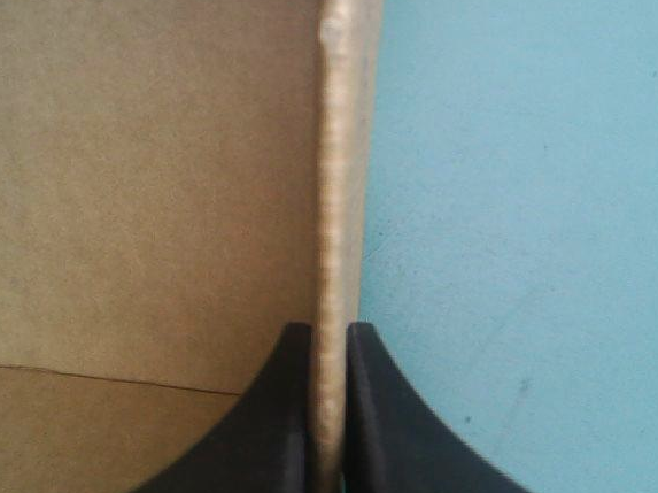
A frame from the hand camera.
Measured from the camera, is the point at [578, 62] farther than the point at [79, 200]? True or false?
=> true
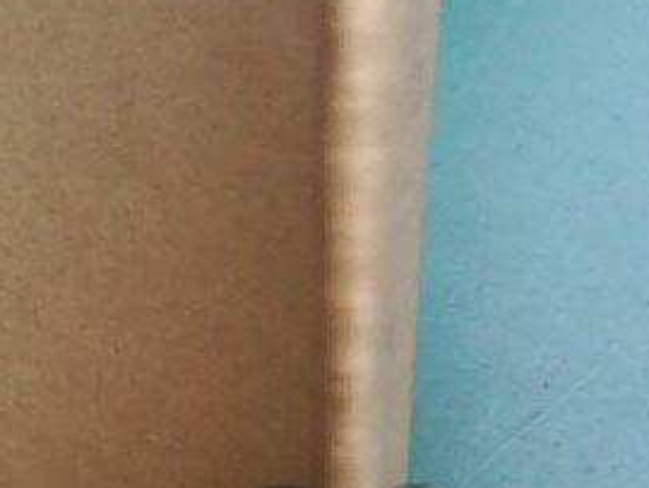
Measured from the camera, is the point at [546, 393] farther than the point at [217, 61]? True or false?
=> true
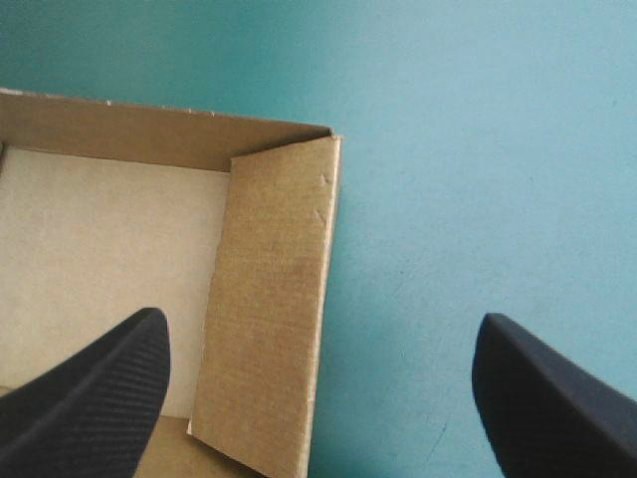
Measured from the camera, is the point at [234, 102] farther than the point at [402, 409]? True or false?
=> true
